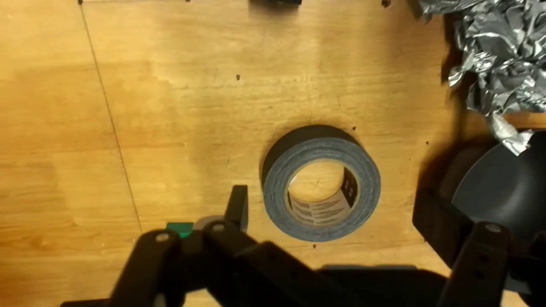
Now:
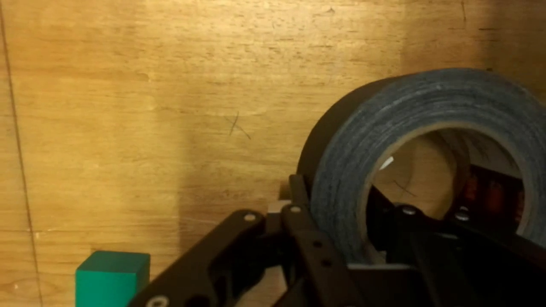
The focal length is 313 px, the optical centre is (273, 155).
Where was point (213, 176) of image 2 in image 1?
[220, 186]
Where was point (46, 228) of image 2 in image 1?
[143, 214]
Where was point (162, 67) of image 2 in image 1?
[190, 139]
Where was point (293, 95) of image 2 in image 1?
[255, 147]
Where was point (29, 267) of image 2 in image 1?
[137, 231]
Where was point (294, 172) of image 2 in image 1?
[258, 181]
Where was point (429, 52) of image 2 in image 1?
[322, 121]
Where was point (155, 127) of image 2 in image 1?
[190, 166]
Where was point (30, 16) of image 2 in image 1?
[125, 122]
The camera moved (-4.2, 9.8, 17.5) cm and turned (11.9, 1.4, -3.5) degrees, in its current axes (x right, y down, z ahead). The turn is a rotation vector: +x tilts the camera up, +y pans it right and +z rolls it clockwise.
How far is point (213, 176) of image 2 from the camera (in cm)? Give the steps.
Match in image 1: (220, 186)
Lens distortion: small
Without the rotation = (220, 186) rotated by (-11.9, -1.4, 3.5) degrees = (206, 251)
Parallax in y = 251 - 176 = 75 px
Pixels from centre = 251 - 155 = 96 px
Depth = (focal length * move down - pixels from centre * move ahead) / parallax = (313 * 9.8 - 96 * 17.5) / 75 = (3067.4 - 1680) / 75 = 1387.4 / 75 = 18.5 cm
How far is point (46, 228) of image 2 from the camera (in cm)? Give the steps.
Match in image 1: (143, 214)
Lens distortion: small
Without the rotation = (143, 214) rotated by (-11.9, -1.4, 3.5) degrees = (120, 277)
Parallax in x = 120 - 46 = 74 px
Pixels from centre = 120 - 273 = -153 px
Depth = (focal length * move right - pixels from centre * move ahead) / parallax = (313 * (-4.2) - (-153) * 17.5) / 74 = (-1314.6 - (-2677.5)) / 74 = 1362.9 / 74 = 18.4 cm
